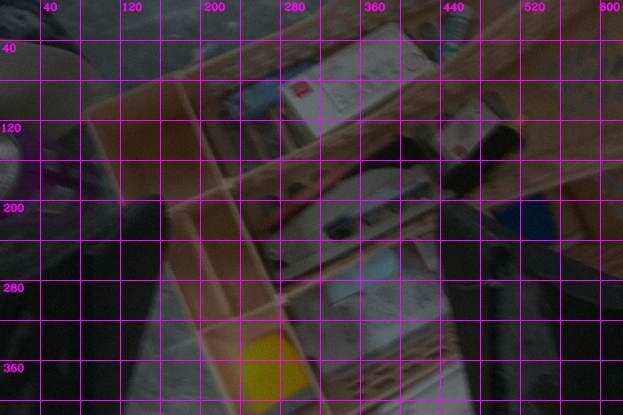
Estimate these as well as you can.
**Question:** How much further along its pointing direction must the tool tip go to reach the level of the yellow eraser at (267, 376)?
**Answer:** Approx. 12 mm

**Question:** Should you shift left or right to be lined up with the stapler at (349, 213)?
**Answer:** Right

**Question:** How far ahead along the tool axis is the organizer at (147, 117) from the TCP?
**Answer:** Approx. 173 mm

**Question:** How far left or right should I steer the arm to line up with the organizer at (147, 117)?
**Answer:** 128 mm left

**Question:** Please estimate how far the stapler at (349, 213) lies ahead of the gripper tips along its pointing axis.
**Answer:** Approx. 120 mm

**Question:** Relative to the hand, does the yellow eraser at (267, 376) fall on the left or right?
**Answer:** Left

